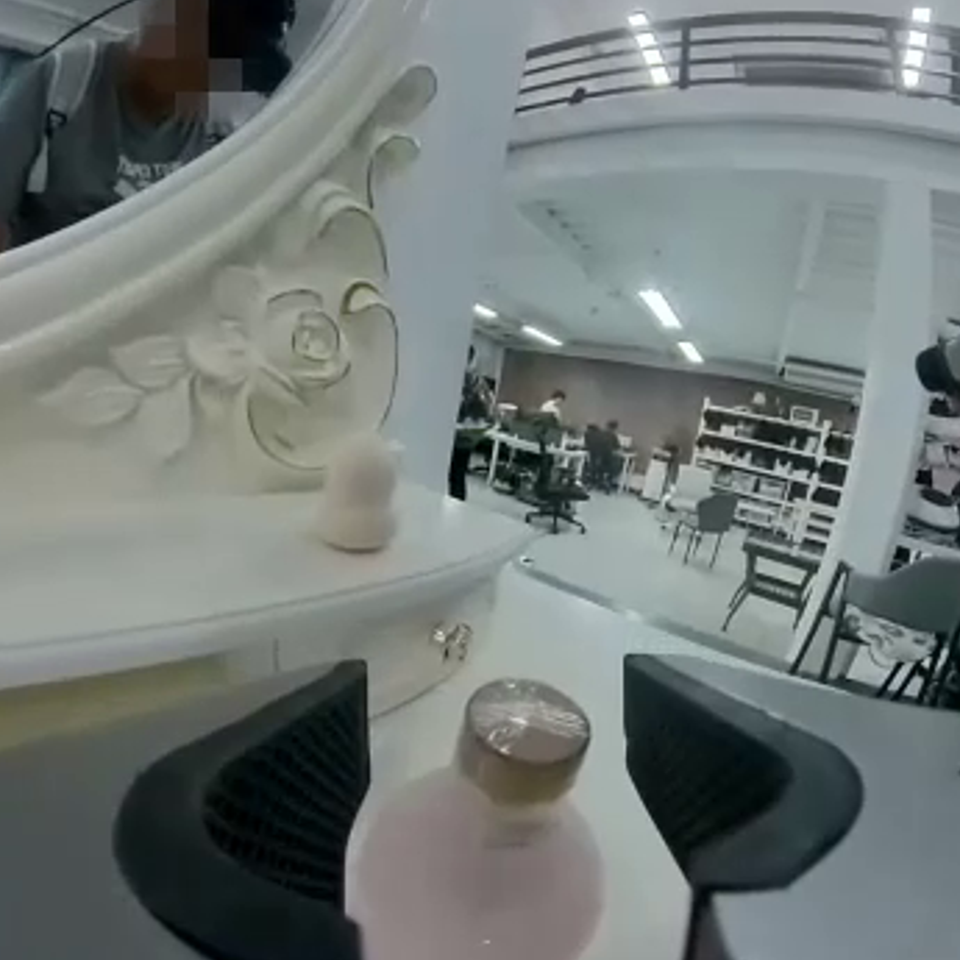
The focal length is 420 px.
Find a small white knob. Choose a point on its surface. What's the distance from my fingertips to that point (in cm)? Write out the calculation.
Where the fingertips would meet: pixel (533, 650), depth ~ 11.0 cm
Small white knob: pixel (357, 493), depth ~ 19.7 cm
Ahead = object depth - fingertip depth = 19.7 - 11.0 = 8.7 cm
Right of the fingertips ~ -7.9 cm
Down from the fingertips ~ -3.6 cm
Straight-line distance = sqrt(ahead**2 + right**2 + down**2) = sqrt(8.7**2 + (-7.9)**2 + (-3.6)**2) = 12.3 cm
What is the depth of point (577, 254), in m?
3.166
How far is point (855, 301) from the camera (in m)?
2.613
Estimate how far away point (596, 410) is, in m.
4.618
